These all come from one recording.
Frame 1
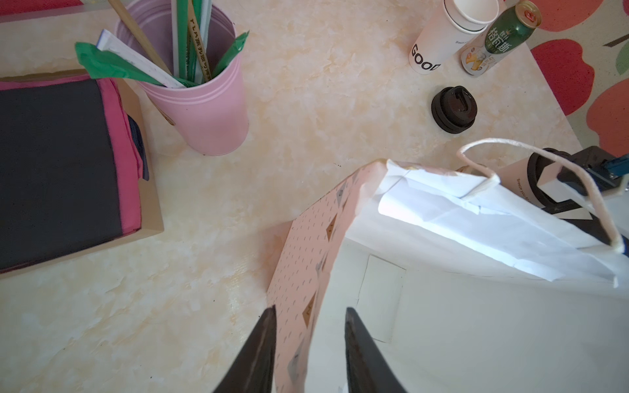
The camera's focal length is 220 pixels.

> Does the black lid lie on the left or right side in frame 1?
right
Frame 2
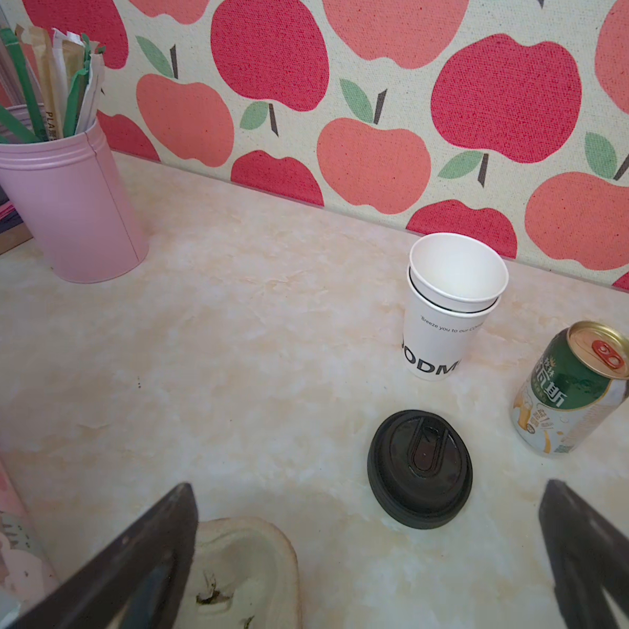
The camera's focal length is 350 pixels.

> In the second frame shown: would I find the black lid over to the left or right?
right
